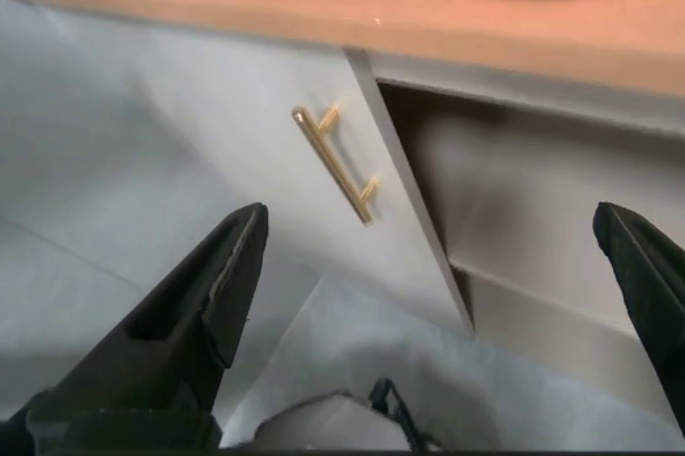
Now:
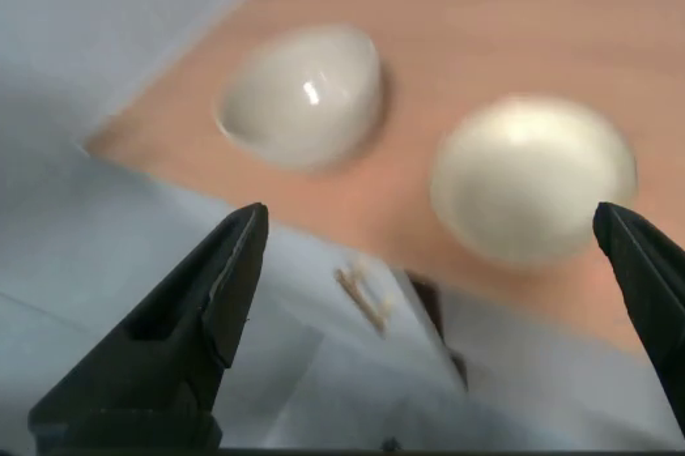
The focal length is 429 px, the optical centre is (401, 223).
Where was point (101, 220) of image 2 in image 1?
[38, 102]
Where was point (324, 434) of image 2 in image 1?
[317, 381]
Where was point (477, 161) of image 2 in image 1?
out of view
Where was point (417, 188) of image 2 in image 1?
out of view
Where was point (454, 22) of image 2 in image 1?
out of view
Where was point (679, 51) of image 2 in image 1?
out of view
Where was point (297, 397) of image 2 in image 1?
[289, 343]
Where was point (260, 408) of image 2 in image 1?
[248, 351]
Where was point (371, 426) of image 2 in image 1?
[368, 373]
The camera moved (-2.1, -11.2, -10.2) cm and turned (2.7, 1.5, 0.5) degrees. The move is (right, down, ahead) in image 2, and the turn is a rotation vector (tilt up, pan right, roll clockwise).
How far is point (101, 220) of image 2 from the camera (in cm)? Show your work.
Match in image 1: (38, 102)
Lens distortion: small
Corrected for the turn = (38, 102) rotated by (-2.7, -1.5, -0.5) degrees = (22, 124)
Shift in y = 124 - 220 = -96 px
Pixels from centre = 124 - 223 = -99 px
Depth = (focal length * move down - pixels from centre * move ahead) / shift = (429 * (-11.2) - (-99) * (-10.2)) / (-96) = (-4804.8 - 1009.8) / (-96) = -5814.6 / (-96) = 60.6 cm
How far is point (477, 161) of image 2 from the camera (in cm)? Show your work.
Match in image 1: out of view, so can't triangulate
Estimated depth: about 35.3 cm
